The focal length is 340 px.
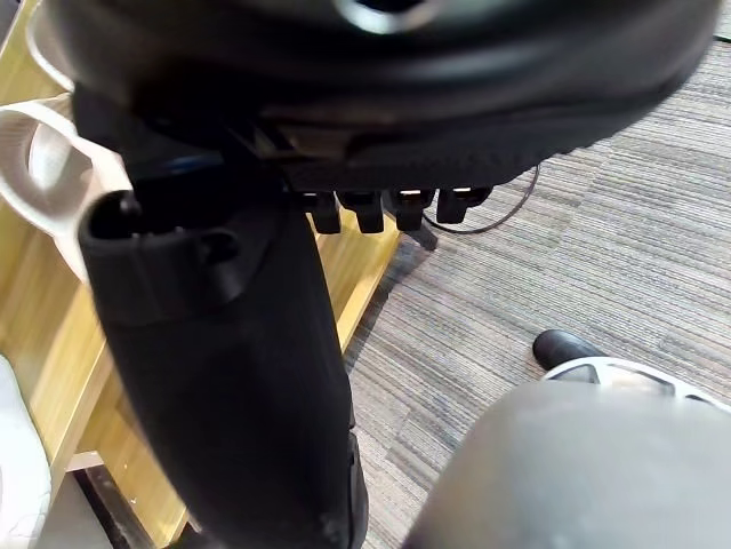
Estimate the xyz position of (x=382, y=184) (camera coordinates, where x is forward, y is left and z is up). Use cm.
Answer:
(6.4, -0.1, 1.8)

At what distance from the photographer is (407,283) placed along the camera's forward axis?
2.122 ft

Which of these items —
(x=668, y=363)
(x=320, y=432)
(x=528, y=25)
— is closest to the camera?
(x=528, y=25)

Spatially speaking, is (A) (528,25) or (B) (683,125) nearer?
(A) (528,25)

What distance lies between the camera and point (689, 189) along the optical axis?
47.7 centimetres

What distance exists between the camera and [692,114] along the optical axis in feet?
1.606

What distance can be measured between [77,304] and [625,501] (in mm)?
386

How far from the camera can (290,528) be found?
6.0 centimetres

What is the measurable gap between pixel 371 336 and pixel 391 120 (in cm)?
62.7

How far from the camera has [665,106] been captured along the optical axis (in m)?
0.506

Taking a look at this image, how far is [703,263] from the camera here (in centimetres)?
45.6

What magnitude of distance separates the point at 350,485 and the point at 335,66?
75 mm

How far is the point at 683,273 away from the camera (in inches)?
18.28

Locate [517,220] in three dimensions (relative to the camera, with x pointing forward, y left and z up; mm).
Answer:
(575, -241, 101)

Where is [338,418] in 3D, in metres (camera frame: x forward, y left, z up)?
(0.063, 0.007, -0.025)

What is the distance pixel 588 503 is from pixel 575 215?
526 mm

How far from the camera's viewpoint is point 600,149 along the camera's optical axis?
53.6cm

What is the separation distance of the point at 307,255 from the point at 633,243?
0.585 m

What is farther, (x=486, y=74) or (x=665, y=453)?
(x=665, y=453)

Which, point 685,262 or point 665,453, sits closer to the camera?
point 665,453

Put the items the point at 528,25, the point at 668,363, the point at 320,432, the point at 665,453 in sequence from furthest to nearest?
the point at 668,363 → the point at 665,453 → the point at 320,432 → the point at 528,25

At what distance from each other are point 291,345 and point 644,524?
121mm

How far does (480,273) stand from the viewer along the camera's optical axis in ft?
1.929
